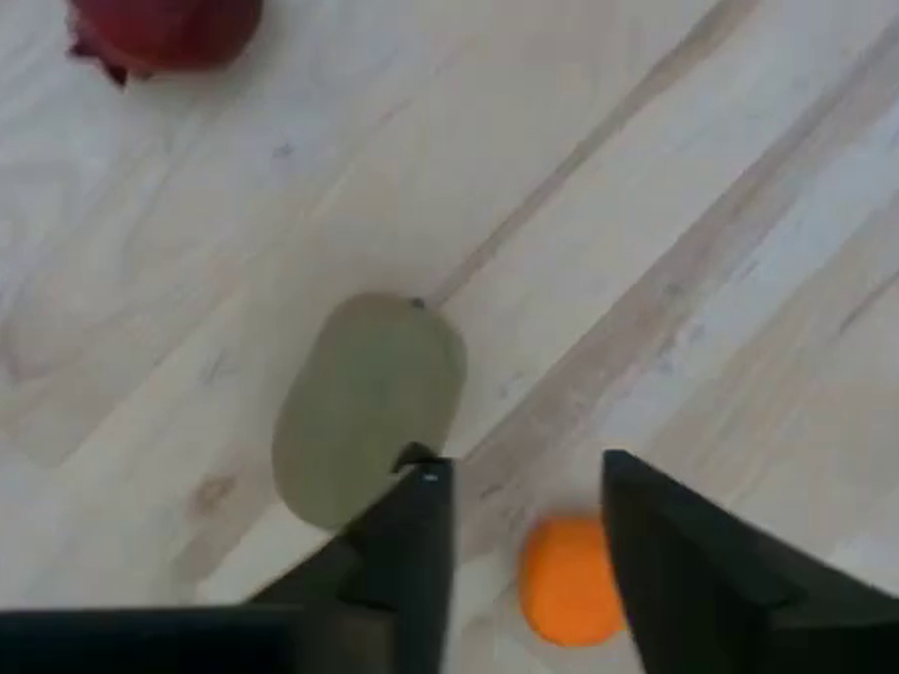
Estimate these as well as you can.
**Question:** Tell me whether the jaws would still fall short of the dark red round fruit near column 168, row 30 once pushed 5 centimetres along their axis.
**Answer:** Yep.

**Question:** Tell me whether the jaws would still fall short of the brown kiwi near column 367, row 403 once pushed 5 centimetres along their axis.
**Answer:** Yep.

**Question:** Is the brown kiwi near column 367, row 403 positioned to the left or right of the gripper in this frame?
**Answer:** Left.

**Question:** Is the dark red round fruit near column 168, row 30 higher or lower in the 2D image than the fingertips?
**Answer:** Higher.

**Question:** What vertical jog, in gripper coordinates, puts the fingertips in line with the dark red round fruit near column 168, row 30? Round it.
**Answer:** 8 centimetres up.

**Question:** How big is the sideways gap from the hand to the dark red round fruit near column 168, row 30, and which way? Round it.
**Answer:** 8 centimetres left.

